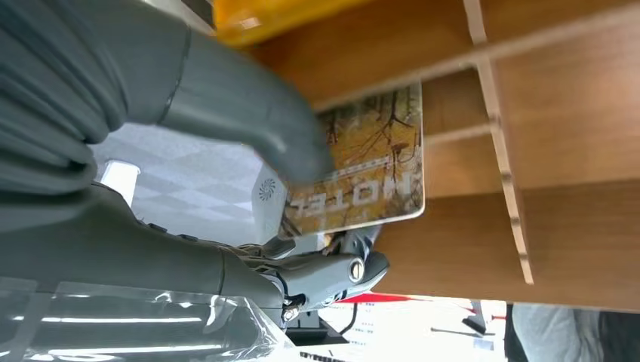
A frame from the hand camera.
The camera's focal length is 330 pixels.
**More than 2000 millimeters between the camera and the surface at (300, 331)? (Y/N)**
N

